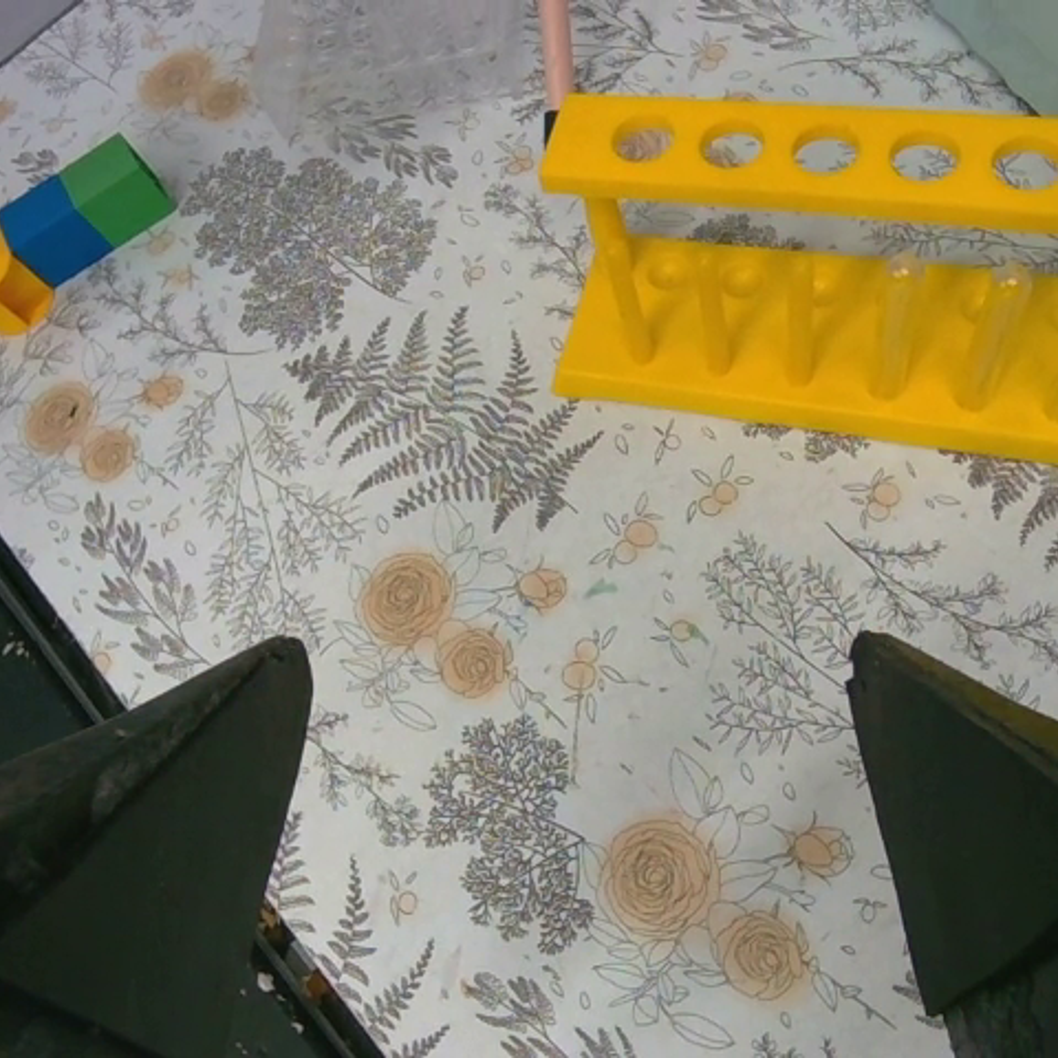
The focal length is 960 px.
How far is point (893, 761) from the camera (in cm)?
12.9
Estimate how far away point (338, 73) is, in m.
0.499
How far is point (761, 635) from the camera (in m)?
0.351
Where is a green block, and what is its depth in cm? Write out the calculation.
Position in the image: (115, 188)
Edge pixels: (82, 213), (148, 169)
Span in pixels = √((148 − 82)² + (213 − 169)²) = 79 px
Actual span ≈ 4.0 cm
Depth = focal length × actual span / span in pixels = 960 × 4.0 / 79 = 48.6 cm
